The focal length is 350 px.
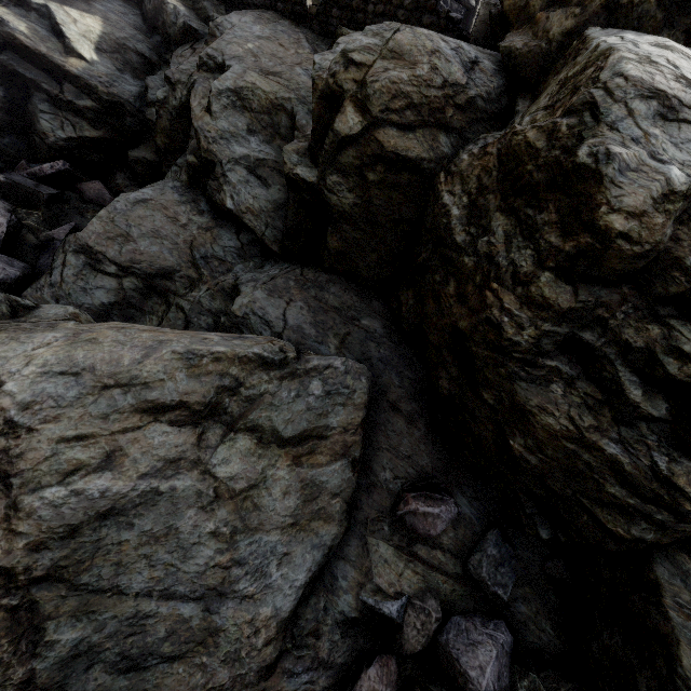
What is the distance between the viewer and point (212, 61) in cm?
712

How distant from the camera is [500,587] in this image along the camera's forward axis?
11.6 feet

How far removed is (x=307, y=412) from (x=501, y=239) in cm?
246

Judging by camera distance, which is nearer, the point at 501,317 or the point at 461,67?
the point at 501,317

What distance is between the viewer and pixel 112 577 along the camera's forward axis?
259 cm

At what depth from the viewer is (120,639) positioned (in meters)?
2.62

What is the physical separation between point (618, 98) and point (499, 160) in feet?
3.07

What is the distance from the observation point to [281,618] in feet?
10.1

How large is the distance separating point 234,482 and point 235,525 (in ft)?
1.24

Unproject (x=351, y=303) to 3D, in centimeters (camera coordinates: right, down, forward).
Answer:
(9, -60, 500)

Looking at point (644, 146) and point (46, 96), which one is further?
point (46, 96)

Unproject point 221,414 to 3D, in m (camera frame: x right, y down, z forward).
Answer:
(-1.09, 0.60, 3.04)

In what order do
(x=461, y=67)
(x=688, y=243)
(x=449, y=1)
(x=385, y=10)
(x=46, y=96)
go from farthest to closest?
1. (x=449, y=1)
2. (x=46, y=96)
3. (x=385, y=10)
4. (x=461, y=67)
5. (x=688, y=243)

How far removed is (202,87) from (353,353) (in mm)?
6498

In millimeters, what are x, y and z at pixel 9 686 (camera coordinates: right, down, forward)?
(-2221, 2249, 2281)

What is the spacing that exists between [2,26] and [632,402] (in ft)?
42.1

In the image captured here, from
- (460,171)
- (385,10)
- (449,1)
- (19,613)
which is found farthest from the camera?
(449,1)

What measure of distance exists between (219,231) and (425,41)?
161 inches

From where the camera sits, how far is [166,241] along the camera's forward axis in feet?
19.7

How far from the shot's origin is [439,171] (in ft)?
13.6

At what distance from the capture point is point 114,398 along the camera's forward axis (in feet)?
8.75

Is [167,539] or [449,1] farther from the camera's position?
[449,1]

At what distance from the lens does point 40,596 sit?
2.42 m
